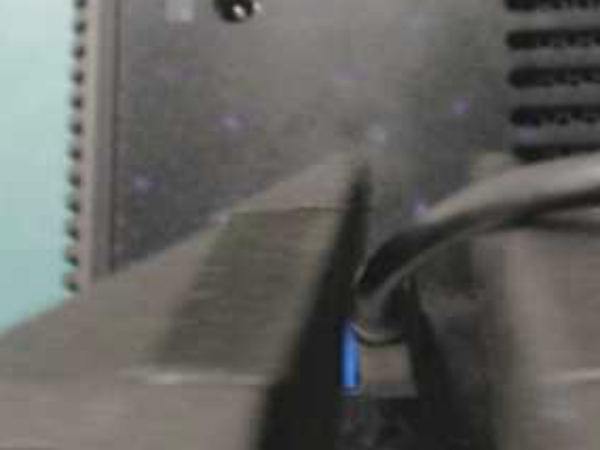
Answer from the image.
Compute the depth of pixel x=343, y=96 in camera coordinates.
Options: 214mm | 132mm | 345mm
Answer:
214mm
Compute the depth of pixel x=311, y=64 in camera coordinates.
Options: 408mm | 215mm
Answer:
215mm
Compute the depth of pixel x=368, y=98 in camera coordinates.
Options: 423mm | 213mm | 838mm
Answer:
213mm
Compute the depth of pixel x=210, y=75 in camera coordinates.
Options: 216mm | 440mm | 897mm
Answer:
216mm
